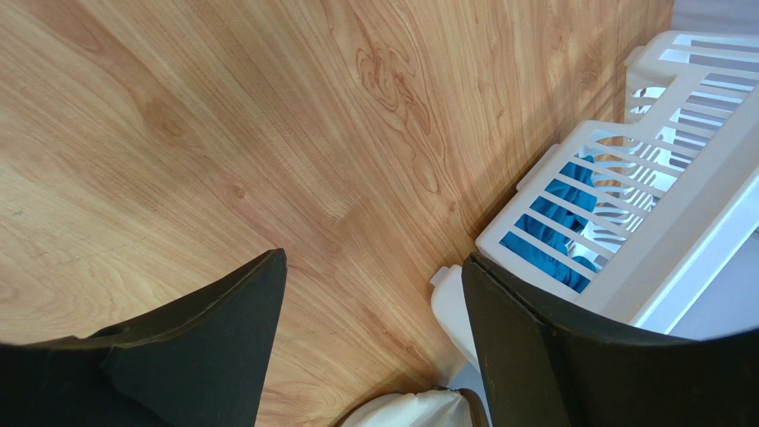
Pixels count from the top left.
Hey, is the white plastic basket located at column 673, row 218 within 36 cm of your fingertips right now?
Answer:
Yes
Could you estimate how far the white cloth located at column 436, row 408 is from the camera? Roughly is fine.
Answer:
It's roughly 40 cm from the lens.
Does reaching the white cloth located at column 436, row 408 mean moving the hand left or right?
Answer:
Right for the white cloth located at column 436, row 408.
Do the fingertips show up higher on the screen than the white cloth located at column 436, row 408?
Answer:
Yes.
